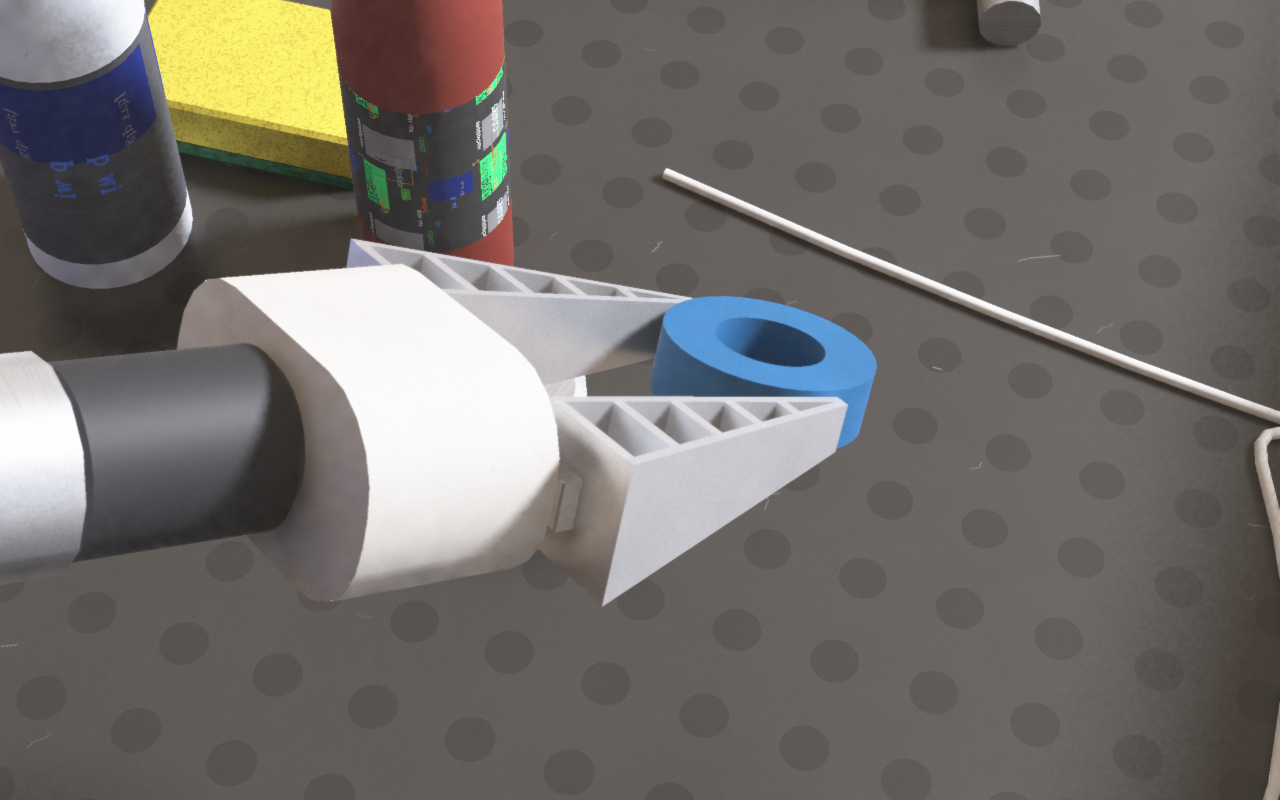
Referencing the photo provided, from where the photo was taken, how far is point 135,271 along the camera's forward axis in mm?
839

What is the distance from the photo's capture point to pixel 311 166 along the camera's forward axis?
86.8 centimetres

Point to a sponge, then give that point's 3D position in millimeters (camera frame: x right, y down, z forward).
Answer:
[254, 85], at (-158, -129, 868)

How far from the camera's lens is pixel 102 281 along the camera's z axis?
2.749 feet

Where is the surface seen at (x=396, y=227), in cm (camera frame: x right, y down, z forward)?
(-9.1, -6.5, 79.5)

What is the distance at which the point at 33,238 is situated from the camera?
83.0cm

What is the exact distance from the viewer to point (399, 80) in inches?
28.74

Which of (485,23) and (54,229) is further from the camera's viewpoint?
(54,229)

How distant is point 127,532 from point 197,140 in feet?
1.43

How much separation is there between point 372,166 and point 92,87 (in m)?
0.10

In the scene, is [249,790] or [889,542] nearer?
[249,790]

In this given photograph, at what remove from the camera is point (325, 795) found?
2.342 feet

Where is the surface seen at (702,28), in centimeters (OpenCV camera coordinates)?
(2.8, -16.4, 93.4)

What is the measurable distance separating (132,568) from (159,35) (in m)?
0.24

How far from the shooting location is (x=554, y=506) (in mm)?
503

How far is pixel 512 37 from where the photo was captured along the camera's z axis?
36.57 inches

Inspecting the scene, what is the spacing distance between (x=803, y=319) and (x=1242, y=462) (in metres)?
0.26

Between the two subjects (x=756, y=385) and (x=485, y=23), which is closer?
(x=756, y=385)
